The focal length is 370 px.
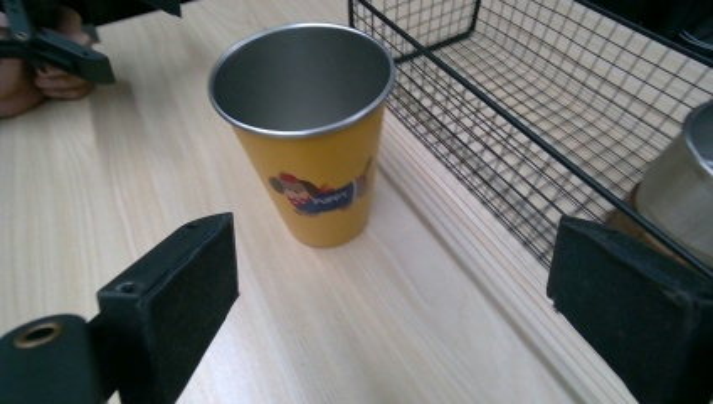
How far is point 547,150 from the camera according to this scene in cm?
17.8

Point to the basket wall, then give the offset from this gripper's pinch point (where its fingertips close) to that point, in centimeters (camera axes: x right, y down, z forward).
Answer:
[470,108], offset (9.0, -8.7, 20.4)

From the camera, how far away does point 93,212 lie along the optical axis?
0.27 meters

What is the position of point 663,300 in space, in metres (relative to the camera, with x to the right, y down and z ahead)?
(0.051, 0.016, 0.061)

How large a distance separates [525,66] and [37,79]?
1.455 ft

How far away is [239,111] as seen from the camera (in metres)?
0.19

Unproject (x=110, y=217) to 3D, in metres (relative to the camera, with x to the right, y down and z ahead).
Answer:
(-0.177, 0.012, 0.262)

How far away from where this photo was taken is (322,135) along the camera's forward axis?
14.5 centimetres

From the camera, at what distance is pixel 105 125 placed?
0.32 meters

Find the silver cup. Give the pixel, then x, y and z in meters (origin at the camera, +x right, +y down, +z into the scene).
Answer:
(681, 180), at (0.153, -0.010, 0.170)

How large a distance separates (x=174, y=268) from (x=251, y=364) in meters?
0.16

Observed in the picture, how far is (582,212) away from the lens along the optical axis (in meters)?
0.25

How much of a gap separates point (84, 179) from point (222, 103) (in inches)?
7.60

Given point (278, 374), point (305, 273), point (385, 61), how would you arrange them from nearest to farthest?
point (385, 61)
point (278, 374)
point (305, 273)

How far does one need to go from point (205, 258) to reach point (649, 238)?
22.6 centimetres

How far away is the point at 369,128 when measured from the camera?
16.2 cm

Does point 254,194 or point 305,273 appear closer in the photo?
point 305,273

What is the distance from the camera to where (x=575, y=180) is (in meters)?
0.27

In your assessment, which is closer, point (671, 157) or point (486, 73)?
point (671, 157)
